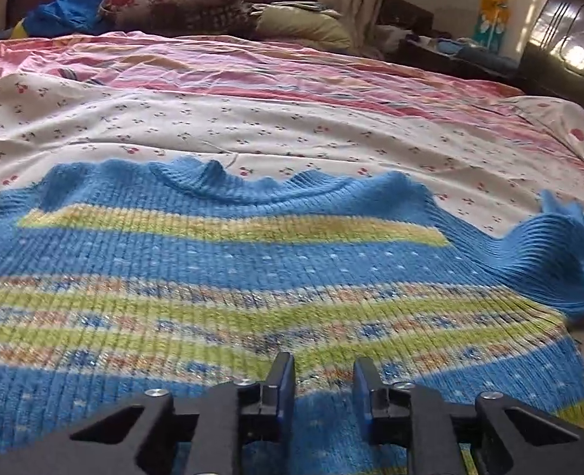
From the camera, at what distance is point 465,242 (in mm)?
271

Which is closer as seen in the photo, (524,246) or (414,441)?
(414,441)

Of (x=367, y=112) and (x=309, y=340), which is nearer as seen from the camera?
(x=309, y=340)

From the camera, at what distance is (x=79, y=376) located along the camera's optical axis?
0.425 ft

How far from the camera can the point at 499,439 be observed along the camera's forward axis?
0.220 ft

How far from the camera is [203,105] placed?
460 mm

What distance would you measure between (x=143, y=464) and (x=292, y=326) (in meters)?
0.117

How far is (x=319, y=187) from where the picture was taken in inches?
11.57

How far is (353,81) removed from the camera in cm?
71.7

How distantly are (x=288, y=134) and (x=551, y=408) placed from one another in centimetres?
36.1

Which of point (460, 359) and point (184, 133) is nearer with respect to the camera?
point (460, 359)

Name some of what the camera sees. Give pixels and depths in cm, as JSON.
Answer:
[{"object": "small blue knit sweater", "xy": [224, 285], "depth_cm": 19.6}, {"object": "cherry-print bedsheet", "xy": [159, 122], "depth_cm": 39.4}]

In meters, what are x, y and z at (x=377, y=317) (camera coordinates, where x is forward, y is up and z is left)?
(0.194, -0.039, -0.042)

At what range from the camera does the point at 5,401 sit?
11.3cm

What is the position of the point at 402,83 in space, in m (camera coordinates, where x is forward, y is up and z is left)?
(0.836, 0.348, -0.239)

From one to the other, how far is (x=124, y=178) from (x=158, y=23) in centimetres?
139.3

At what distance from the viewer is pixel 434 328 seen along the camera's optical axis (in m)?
0.192

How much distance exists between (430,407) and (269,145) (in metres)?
0.344
